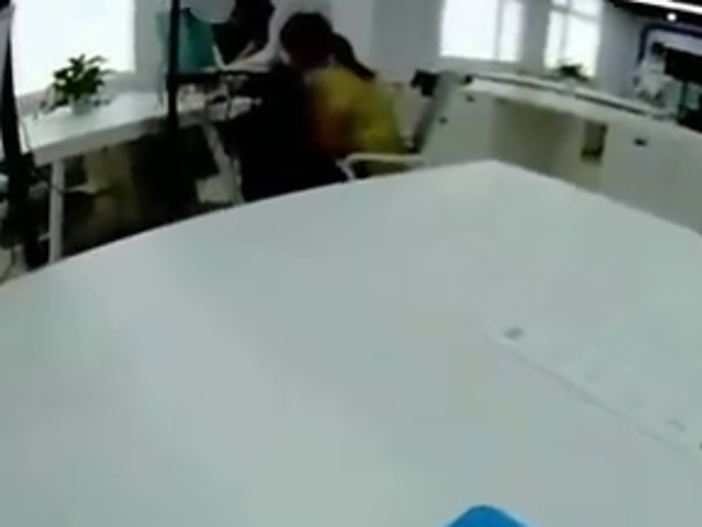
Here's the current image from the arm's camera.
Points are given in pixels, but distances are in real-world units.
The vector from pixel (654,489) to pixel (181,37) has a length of 1.709 metres.
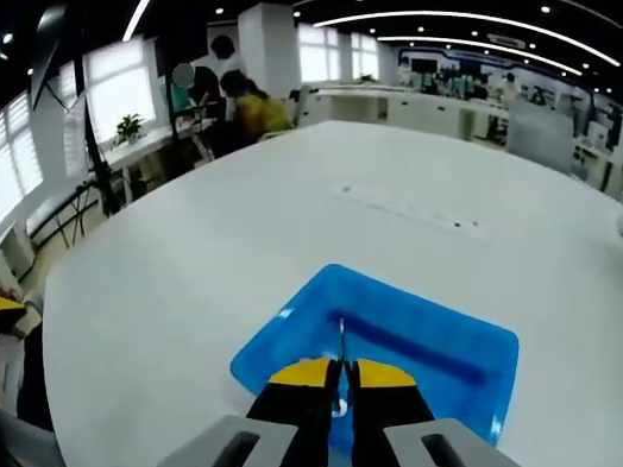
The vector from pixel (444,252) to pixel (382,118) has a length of 3.849 metres.
